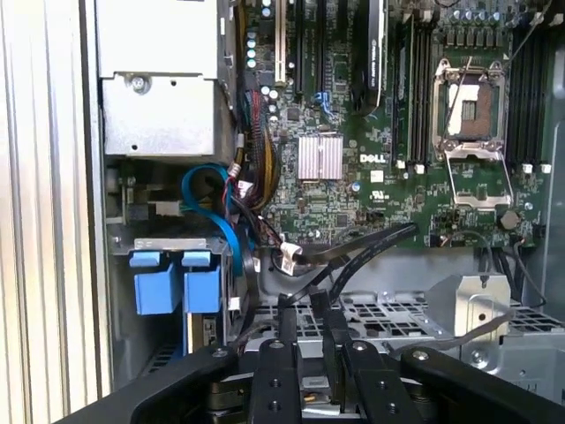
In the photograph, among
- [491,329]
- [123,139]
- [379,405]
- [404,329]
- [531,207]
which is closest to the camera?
[379,405]

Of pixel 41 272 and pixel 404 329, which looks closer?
pixel 404 329

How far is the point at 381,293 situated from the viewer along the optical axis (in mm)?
382

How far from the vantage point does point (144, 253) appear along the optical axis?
8.40 inches

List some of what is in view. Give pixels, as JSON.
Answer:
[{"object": "black wire", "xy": [371, 250]}]

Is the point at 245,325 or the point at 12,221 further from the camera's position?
the point at 12,221

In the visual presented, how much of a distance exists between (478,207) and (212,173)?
249mm

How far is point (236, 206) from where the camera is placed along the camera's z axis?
0.891 ft

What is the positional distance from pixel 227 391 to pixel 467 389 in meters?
0.069

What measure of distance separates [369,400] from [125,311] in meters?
0.199

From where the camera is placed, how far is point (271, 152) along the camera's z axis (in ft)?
0.889

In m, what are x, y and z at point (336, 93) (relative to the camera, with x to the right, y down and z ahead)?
(0.053, -0.121, 0.343)

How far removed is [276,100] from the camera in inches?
13.27

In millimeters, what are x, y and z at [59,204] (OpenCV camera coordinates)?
(-229, -12, 355)

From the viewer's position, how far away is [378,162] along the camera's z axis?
0.354 meters

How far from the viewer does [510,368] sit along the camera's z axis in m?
0.299

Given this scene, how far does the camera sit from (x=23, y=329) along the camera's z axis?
1.193ft

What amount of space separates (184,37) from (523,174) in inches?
14.06
